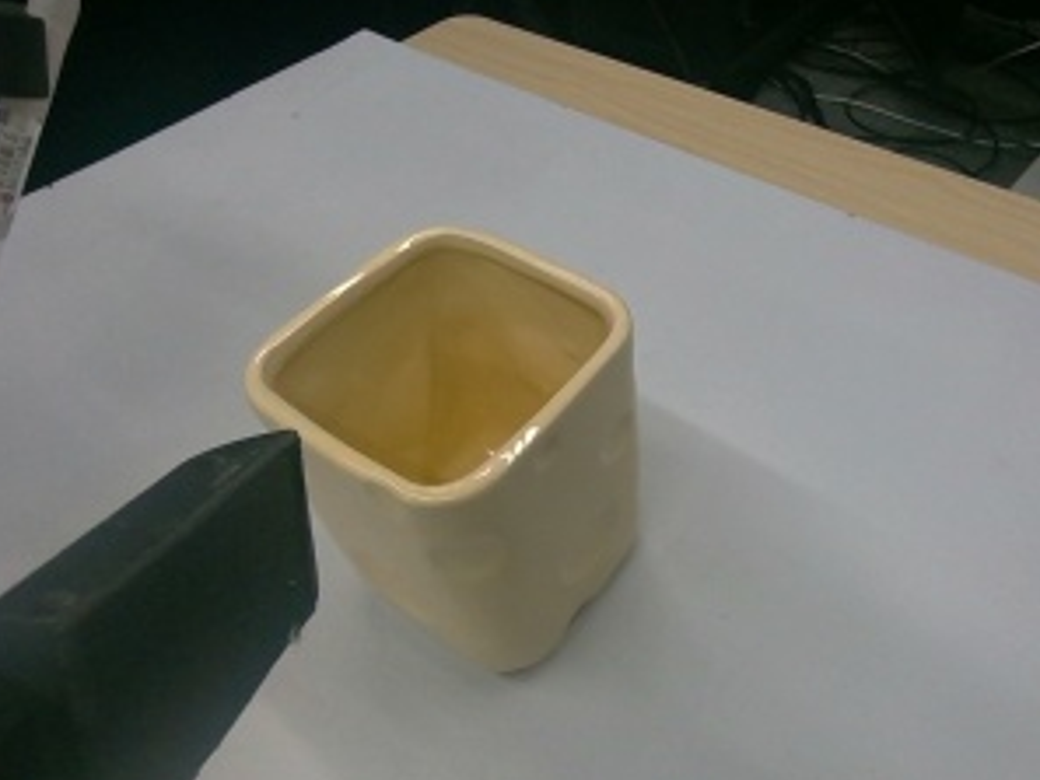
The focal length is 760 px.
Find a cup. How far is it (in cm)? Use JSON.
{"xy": [446, 379], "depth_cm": 26.0}
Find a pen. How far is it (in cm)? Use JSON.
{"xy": [19, 117], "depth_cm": 22.9}
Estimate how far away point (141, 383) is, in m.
0.349
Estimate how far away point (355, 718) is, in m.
0.243
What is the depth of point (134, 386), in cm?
34.8
